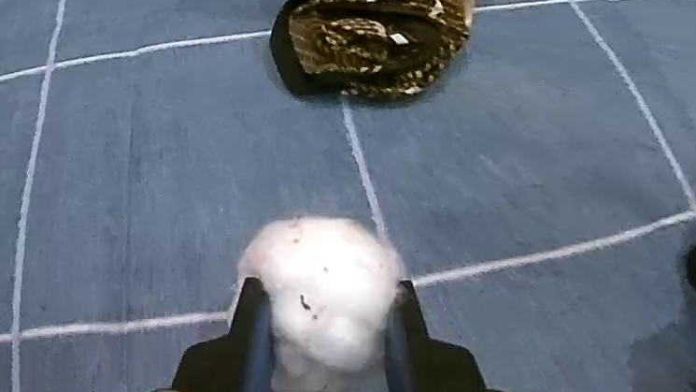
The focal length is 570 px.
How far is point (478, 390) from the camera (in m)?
0.078
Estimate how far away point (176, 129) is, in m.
0.214
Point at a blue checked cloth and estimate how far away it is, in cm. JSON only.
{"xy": [17, 249], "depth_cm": 17.9}
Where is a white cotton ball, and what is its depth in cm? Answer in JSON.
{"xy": [328, 274], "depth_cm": 10.9}
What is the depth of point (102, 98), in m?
0.223
